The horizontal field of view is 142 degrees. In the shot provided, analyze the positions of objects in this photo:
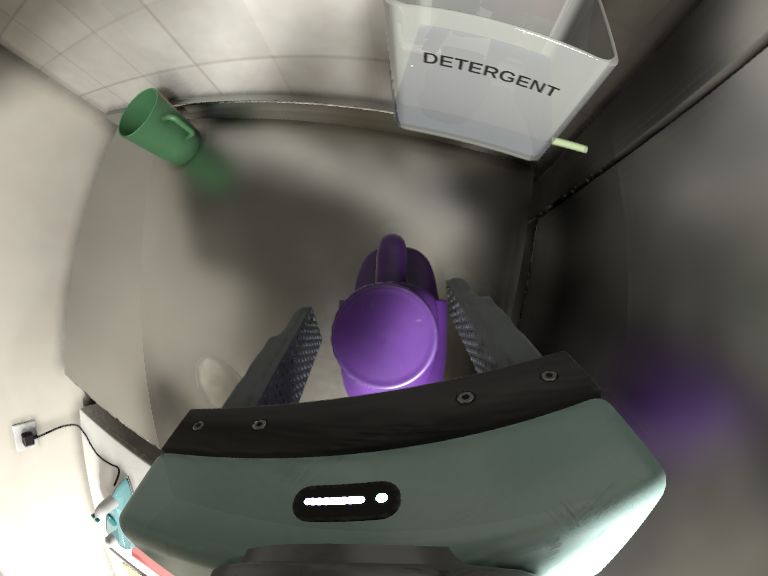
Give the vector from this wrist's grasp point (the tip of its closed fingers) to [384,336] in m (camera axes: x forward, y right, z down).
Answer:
(-0.028, 0.002, 0.011)

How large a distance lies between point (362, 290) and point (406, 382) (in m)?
0.053

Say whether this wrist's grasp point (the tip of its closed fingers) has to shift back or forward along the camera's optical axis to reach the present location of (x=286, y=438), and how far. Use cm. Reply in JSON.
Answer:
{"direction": "back", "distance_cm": 12.3}

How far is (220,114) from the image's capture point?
474 mm

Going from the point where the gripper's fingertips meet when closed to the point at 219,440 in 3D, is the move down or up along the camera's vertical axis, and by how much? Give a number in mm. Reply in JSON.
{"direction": "down", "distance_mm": 24}

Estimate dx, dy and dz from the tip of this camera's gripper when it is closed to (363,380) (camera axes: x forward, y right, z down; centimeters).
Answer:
(-2.9, -0.9, 3.4)

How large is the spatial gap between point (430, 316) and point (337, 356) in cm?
5.3

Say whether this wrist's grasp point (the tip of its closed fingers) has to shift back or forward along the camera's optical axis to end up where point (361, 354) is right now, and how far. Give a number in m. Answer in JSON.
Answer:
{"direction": "back", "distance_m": 0.027}

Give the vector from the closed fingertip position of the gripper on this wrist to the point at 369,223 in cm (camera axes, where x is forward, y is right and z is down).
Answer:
(27.1, -2.0, -11.0)

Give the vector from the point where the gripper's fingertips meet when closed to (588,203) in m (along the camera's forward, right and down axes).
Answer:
(0.094, 0.224, -0.106)

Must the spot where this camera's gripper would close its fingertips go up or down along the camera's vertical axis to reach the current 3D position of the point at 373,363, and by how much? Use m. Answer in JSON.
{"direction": "down", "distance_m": 0.025}

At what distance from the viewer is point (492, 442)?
5.0 centimetres

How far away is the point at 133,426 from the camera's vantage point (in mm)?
468

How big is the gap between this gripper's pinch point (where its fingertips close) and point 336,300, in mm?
276

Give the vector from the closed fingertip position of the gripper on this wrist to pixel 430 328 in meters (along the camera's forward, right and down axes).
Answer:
(-0.029, 0.025, 0.006)

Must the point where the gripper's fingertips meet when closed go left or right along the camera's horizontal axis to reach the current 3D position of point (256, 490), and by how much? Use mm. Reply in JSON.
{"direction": "left", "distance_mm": 23}

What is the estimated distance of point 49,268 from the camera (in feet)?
1.462

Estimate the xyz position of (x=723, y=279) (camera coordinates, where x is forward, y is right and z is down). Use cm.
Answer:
(9.6, 18.6, -0.5)

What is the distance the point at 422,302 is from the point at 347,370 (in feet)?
0.173

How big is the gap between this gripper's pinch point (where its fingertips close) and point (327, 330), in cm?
28.2
